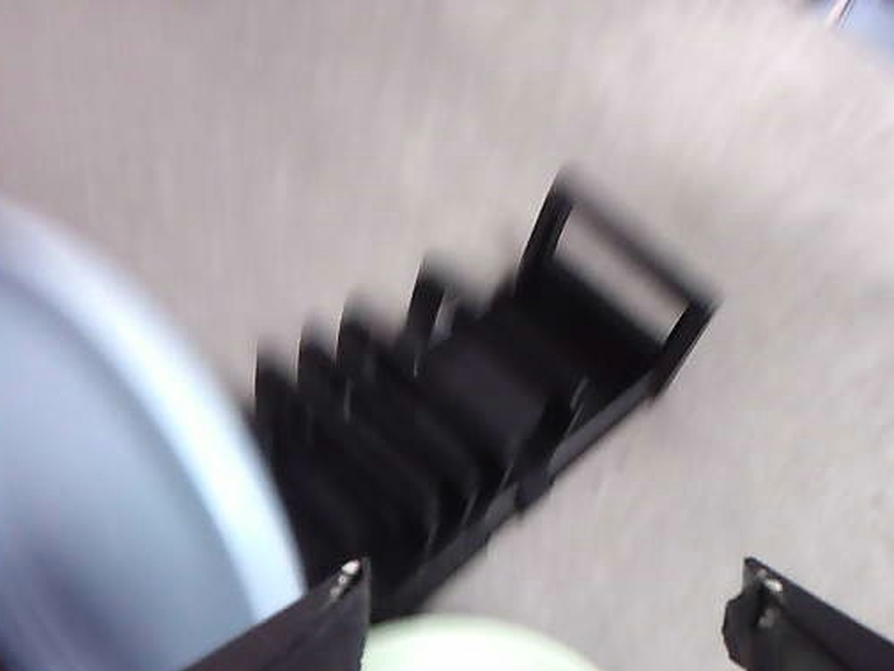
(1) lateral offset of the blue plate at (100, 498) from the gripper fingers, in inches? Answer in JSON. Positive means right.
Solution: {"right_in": -6}
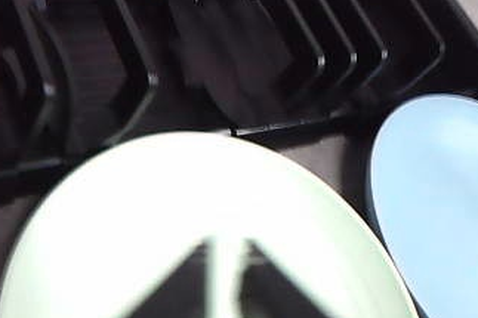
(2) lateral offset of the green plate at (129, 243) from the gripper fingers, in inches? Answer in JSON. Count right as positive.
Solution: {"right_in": -2}
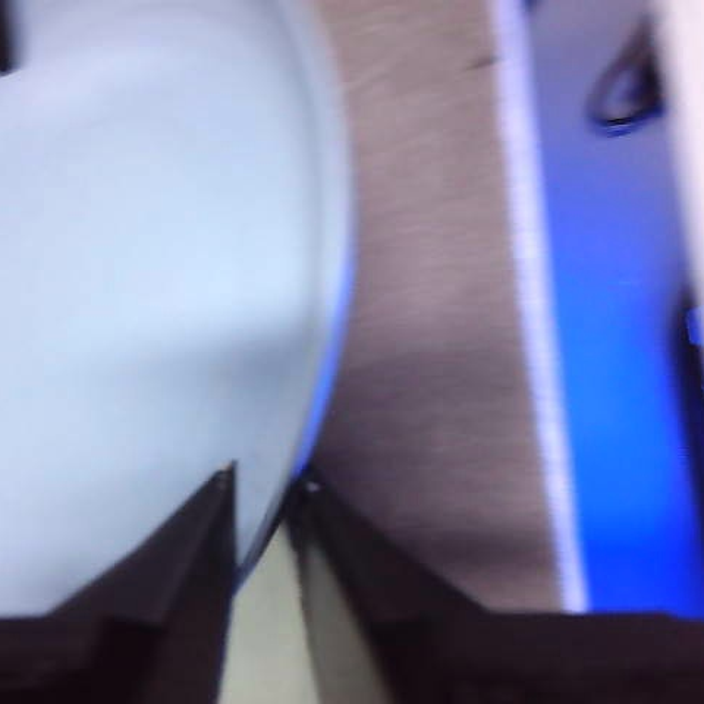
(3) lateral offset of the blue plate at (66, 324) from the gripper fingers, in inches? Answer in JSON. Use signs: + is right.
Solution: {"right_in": -2}
